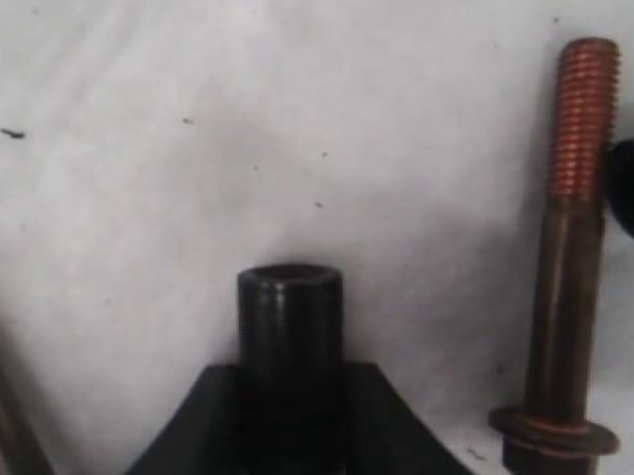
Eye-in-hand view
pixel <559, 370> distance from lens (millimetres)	115
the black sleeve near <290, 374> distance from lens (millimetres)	106
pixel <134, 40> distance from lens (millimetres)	115
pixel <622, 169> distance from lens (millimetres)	116
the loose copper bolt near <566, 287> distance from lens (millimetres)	115
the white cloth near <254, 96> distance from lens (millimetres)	119
